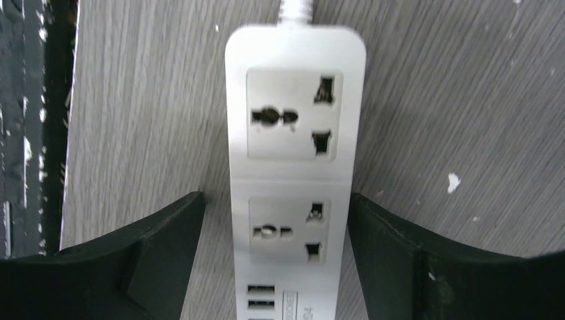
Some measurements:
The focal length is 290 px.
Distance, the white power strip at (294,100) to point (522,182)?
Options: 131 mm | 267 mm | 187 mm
131 mm
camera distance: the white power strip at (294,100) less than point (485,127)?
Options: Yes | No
Yes
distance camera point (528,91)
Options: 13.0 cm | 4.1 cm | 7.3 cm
13.0 cm
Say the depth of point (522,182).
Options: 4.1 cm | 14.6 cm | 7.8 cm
14.6 cm
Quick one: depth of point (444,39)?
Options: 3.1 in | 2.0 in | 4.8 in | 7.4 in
4.8 in
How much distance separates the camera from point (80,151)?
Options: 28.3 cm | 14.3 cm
14.3 cm
